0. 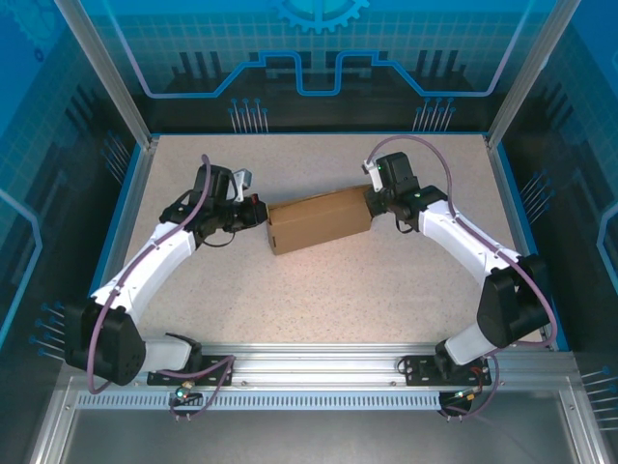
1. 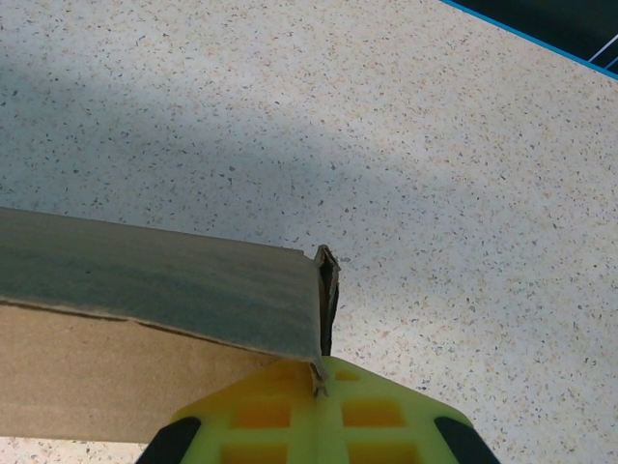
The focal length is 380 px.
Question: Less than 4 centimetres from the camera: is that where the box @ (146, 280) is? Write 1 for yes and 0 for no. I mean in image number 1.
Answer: 0

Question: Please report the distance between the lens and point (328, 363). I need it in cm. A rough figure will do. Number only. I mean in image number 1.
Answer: 9

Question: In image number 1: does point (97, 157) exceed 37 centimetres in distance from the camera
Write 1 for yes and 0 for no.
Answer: 0

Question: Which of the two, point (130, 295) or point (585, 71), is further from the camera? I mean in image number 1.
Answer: point (585, 71)

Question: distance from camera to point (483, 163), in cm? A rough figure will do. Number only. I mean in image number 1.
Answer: 32

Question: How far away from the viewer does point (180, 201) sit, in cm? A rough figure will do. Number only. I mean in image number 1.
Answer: 27

